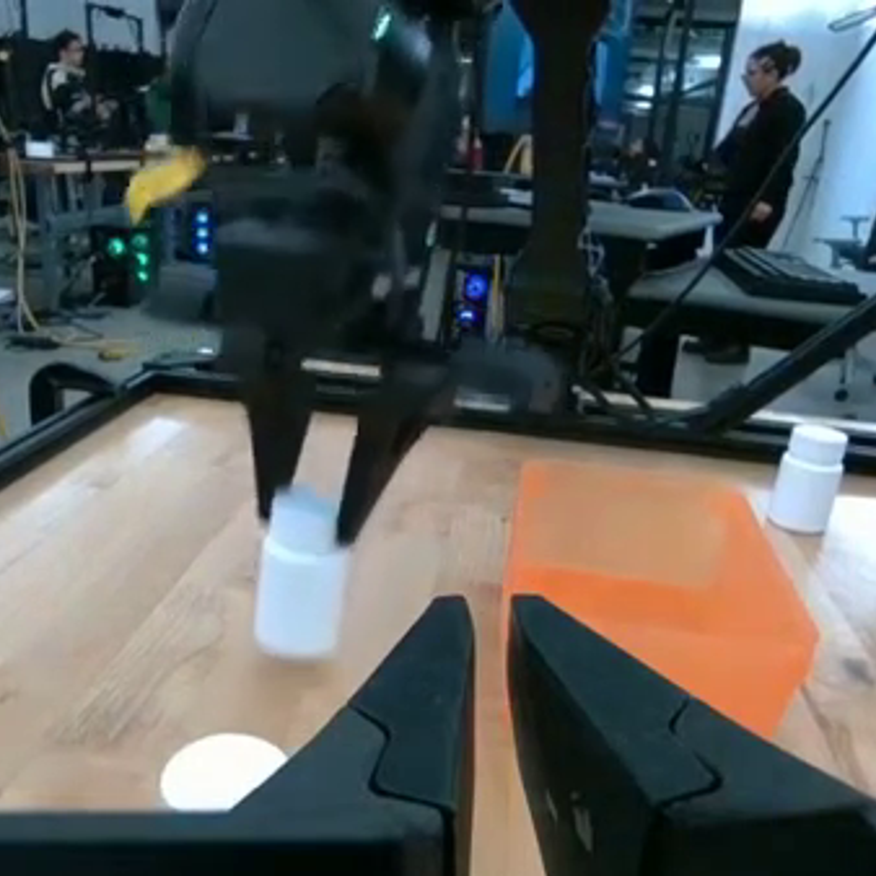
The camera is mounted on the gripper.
After going 500 mm forward, am I still short of the held bottle? Yes or no?
No.
do i go right to grab the held bottle? Yes or no?
No.
